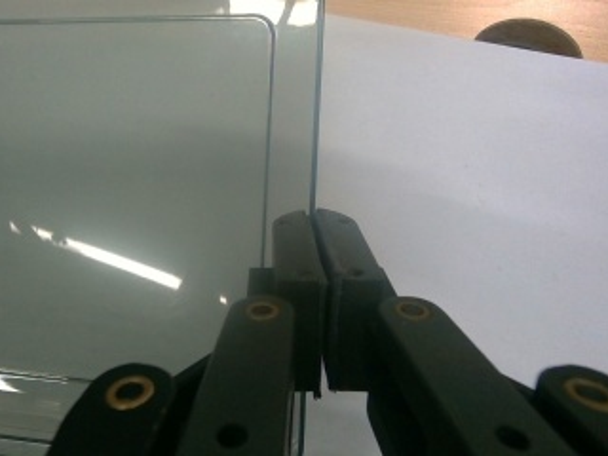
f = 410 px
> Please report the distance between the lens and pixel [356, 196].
6.5 in
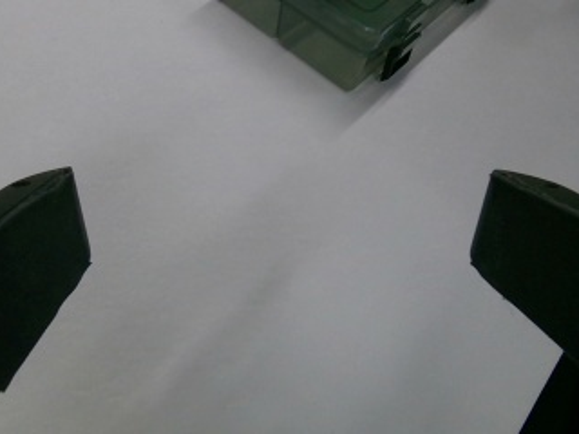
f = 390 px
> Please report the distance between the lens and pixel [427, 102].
10.2 in
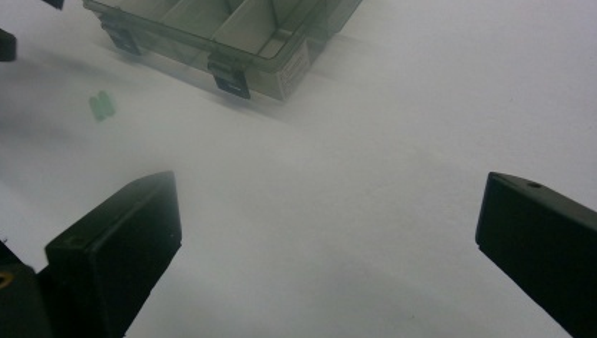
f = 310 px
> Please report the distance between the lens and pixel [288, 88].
8.3 in
